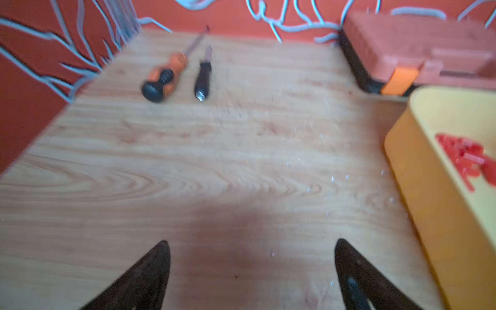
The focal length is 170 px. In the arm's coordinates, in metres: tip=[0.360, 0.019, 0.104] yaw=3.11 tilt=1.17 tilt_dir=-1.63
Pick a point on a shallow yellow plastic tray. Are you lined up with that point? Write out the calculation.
Shallow yellow plastic tray: pixel (453, 214)
Spot straight below the gripper: (246, 269)
Gap right in the picture ≈ 0.156 m
Gap up in the picture ≈ 0.026 m
Picture right, in the arm's axes = (cos(yaw), sin(yaw)) = (cos(3.11), sin(3.11)) = (-1.000, 0.032)
Picture up, in the arm's axes = (-sin(yaw), cos(yaw)) = (-0.032, -1.000)
Move = gap right × picture right + gap up × picture up = 0.156 × (-1.000, 0.032) + 0.026 × (-0.032, -1.000) = (-0.157, -0.021) m
Target = tip + move = (0.360, 0.019) + (-0.157, -0.021) = (0.203, -0.002) m
Length of the move = √((-0.157)² + (-0.021)²) = 0.158 m
Lined up (within 0.02 m)? 0.158 ≥ 0.02, so no
